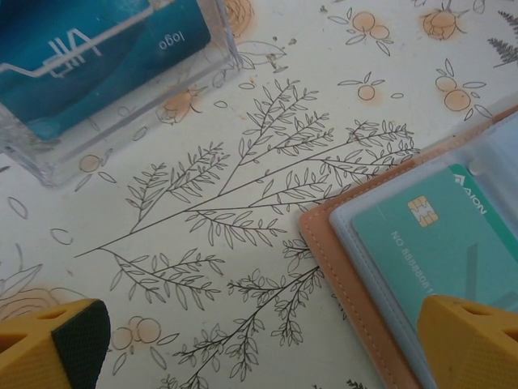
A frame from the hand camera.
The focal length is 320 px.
<question>If the teal card near [429, 243] slid a bit leftward in the camera's view, would the room between it and the gripper become smaller or larger?
a) larger b) smaller</question>
<answer>b)</answer>
<question>Would nudging the teal card near [429, 243] a little to the left in the camera's view make the gap between the teal card near [429, 243] and the gripper smaller or larger?
a) smaller b) larger</question>
<answer>a)</answer>
